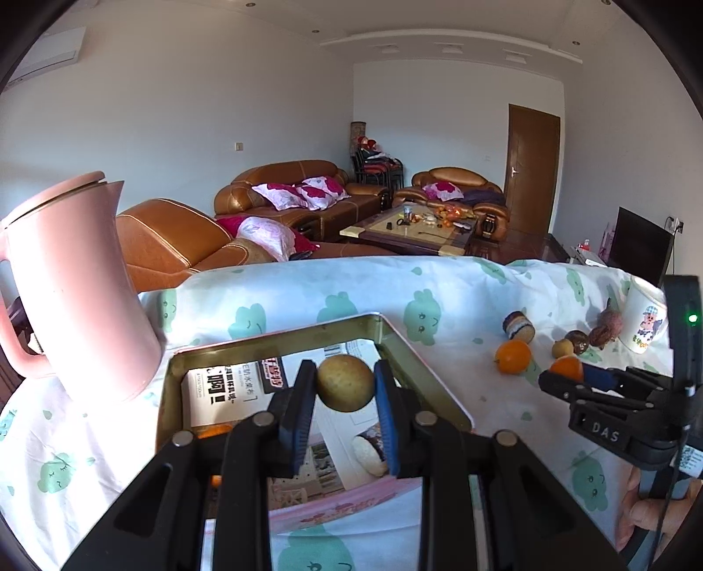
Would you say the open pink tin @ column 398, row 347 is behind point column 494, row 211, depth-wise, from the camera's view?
No
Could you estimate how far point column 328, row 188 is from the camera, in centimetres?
Roughly 278.1 cm
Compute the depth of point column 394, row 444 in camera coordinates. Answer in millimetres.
Roughly 70 mm
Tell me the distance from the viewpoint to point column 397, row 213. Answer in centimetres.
Roughly 210.2 cm
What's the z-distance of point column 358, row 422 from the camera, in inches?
Roughly 7.8 in
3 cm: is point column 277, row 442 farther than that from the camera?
Yes
